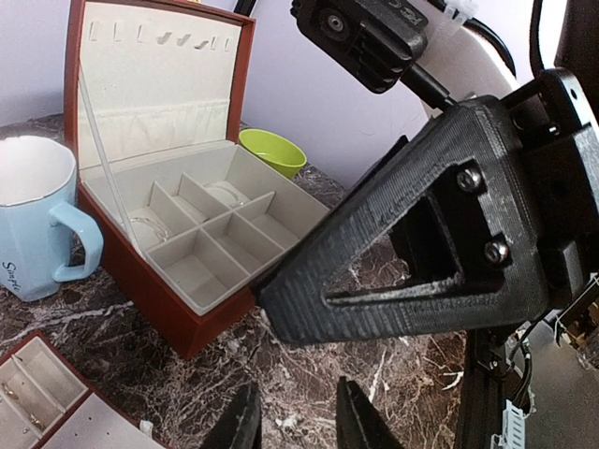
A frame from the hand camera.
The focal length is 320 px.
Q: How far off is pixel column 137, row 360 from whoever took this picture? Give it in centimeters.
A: ~21.0 centimeters
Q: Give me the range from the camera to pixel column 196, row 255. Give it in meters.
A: ~0.312 meters
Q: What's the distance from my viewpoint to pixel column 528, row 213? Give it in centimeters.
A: ~7.3 centimeters
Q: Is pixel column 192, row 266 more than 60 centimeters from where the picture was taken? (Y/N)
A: N
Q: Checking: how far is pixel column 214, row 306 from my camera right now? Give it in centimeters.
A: ~21.4 centimeters
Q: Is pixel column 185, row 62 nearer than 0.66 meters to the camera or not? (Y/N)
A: Y
